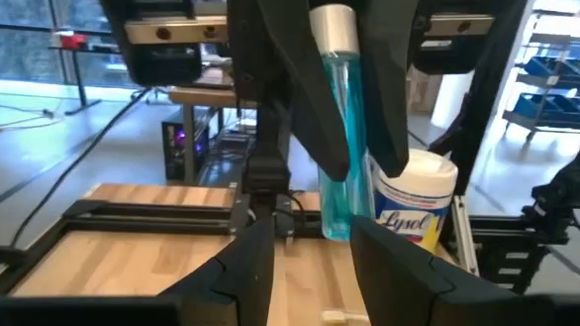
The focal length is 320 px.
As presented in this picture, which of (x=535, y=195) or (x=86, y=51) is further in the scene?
(x=86, y=51)

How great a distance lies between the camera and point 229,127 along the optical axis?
316.3 cm

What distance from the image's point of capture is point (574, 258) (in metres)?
2.098

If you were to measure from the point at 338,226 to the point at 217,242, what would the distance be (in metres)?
0.524

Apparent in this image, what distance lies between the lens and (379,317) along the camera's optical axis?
0.272 feet

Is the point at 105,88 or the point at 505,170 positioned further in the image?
the point at 105,88

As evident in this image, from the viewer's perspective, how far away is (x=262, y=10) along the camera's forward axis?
11.4 centimetres

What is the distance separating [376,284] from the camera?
8.4 cm

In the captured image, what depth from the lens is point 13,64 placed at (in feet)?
14.589

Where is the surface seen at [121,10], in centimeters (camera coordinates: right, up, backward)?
(-7.0, 6.3, -13.2)

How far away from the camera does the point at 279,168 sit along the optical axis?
556mm

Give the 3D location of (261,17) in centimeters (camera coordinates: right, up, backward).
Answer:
(-1.1, 5.5, -12.1)

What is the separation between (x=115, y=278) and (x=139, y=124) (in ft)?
12.502

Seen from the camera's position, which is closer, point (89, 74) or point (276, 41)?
point (276, 41)

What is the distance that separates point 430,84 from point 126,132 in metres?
4.309

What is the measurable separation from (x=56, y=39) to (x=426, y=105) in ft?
16.855

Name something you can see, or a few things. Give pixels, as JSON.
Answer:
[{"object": "blue toothbrush", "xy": [353, 142]}]

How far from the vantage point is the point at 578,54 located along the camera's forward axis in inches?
157.65
